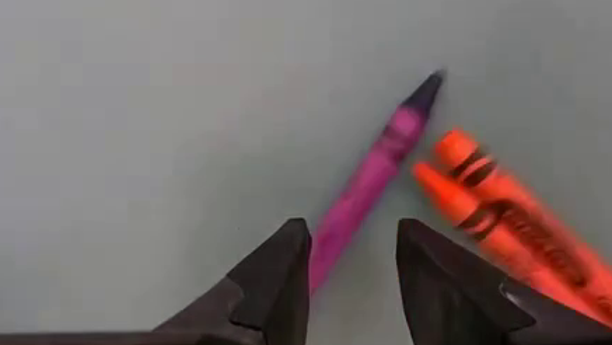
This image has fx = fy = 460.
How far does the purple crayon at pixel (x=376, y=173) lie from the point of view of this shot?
11.0 centimeters
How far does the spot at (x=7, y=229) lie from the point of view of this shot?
11.7 centimeters
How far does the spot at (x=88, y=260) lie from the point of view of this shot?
11.6 centimeters
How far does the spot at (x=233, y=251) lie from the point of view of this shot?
11.5 centimeters
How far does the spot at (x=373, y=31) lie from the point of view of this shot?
11.0 centimeters
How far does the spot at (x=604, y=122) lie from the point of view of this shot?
10.6 centimeters
